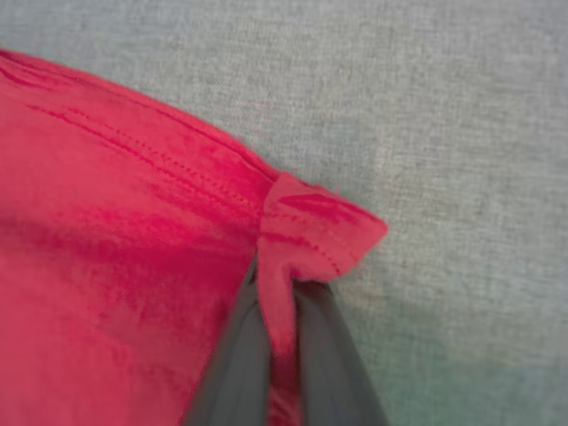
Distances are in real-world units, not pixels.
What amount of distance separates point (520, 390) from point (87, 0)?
19.8cm

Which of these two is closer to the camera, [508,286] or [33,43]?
[508,286]

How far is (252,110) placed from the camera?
4.12 inches

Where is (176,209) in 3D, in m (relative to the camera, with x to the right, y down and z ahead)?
(-0.033, -0.001, 0.096)

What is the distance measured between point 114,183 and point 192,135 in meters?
0.030

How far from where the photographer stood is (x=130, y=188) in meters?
0.098

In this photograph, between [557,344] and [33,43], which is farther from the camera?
[33,43]

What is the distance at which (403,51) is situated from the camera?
99 mm

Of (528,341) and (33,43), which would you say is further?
(33,43)

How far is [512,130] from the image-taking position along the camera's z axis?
9.5 centimetres

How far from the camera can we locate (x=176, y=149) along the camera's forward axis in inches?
3.85

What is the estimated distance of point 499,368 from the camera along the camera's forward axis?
94 mm

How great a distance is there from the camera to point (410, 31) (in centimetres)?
9.9

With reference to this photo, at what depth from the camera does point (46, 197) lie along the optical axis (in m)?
0.099

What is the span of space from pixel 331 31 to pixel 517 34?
0.188 ft

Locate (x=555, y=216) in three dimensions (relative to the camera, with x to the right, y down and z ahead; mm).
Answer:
(79, 1, 93)

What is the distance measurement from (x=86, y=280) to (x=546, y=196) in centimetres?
14.1

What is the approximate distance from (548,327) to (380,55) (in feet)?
0.313

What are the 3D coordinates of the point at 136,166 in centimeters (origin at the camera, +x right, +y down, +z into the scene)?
(-4.7, -1.5, 9.9)

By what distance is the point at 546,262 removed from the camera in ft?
0.305
